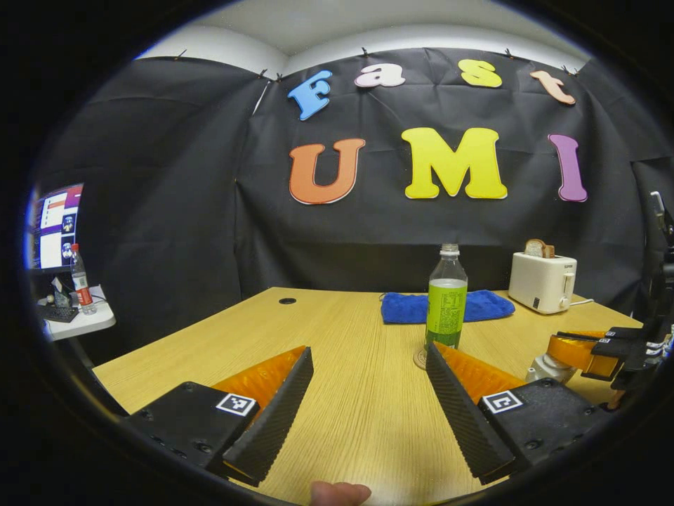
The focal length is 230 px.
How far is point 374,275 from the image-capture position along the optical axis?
2.332ft

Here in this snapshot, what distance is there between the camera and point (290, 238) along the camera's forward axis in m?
0.796

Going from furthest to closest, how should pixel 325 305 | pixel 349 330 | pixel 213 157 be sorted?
pixel 213 157
pixel 325 305
pixel 349 330

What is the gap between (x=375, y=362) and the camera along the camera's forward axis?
0.312 metres

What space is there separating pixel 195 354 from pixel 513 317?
26.83 inches

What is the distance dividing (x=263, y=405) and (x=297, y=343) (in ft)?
1.099

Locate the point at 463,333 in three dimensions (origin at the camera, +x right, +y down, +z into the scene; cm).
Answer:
(24.4, 18.2, 36.5)

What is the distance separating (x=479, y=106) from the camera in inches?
21.05

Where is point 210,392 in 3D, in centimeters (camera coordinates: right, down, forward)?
(-6.0, 6.9, 7.0)

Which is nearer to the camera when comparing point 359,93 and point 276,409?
point 276,409

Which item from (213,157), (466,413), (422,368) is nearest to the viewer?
(466,413)

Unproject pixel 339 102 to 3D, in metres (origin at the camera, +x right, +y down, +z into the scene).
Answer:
(-0.018, -0.717, 0.750)

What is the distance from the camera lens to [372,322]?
47.9 cm

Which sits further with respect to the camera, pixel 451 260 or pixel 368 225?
pixel 368 225

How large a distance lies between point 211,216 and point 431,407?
0.913m

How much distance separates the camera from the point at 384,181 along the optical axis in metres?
0.687

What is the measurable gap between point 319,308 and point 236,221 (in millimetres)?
565

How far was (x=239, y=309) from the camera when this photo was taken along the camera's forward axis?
573mm

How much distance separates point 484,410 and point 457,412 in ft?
0.066

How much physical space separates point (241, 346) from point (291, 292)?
39.0 cm

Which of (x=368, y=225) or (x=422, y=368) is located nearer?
(x=422, y=368)

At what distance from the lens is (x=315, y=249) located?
765 millimetres

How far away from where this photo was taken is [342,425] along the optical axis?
6.95 inches
